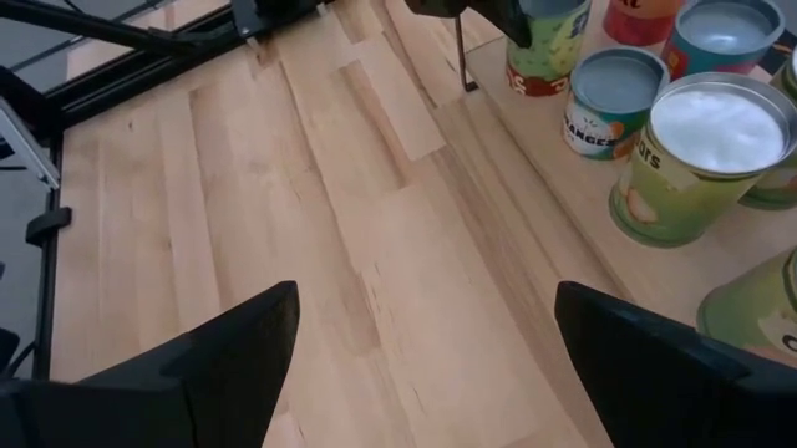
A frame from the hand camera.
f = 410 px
For 'the gripper does not have the orange-labelled can near 612,101 on its ___ side' to be inaccurate in the camera view, which word goes in the blank, left or right?
a) right
b) left
a)
If the photo were rotated a quarter turn clockwise, would the yellow-green can near 697,157 end up nearer the top or bottom?
a) bottom
b) top
a)
